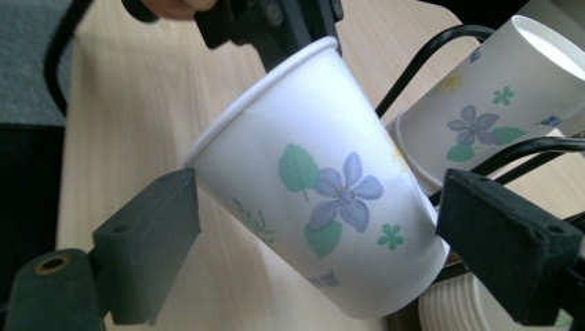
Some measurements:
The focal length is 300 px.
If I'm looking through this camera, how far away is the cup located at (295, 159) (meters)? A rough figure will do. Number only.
0.09

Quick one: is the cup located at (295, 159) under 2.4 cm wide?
No.

